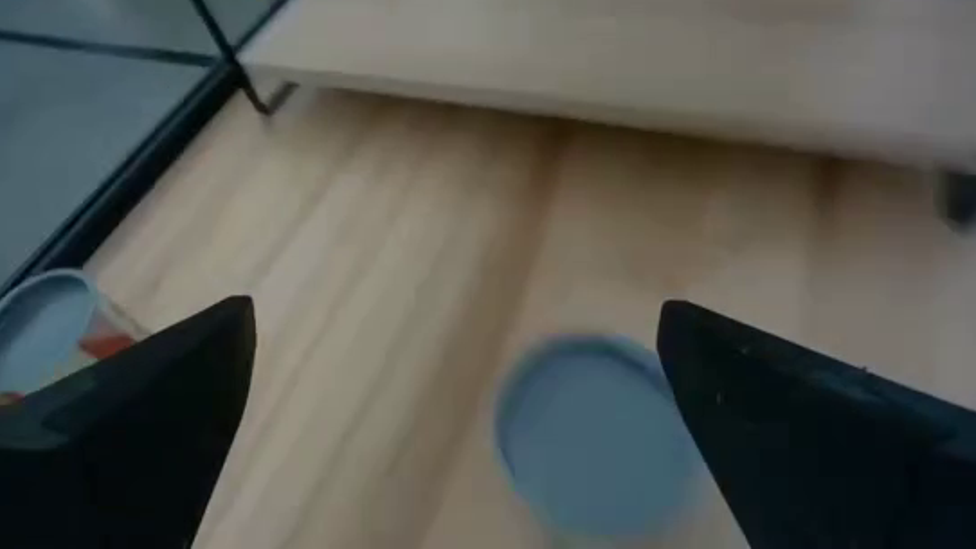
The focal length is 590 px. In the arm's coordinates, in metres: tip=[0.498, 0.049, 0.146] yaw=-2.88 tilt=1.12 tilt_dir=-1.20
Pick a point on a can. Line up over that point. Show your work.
Can: pixel (51, 330)
Where the gripper would land: below the picture
Error right in the picture ≈ -0.213 m
Error up in the picture ≈ 0.095 m
Picture right, in the arm's axes = (cos(yaw), sin(yaw)) = (cos(-2.88), sin(-2.88)) = (-0.966, -0.259)
Picture up, in the arm's axes = (-sin(yaw), cos(yaw)) = (0.259, -0.966)
Move = error right × picture right + error up × picture up = -0.213 × (-0.966, -0.259) + 0.095 × (0.259, -0.966) = (0.230, -0.037) m
New position = tip + move = (0.498, 0.049) + (0.230, -0.037) = (0.728, 0.012) m
Distance to move = √(0.230² + (-0.037)²) = 0.233 m
Already lined up (within 0.02 m)? 0.233 ≥ 0.02, so no
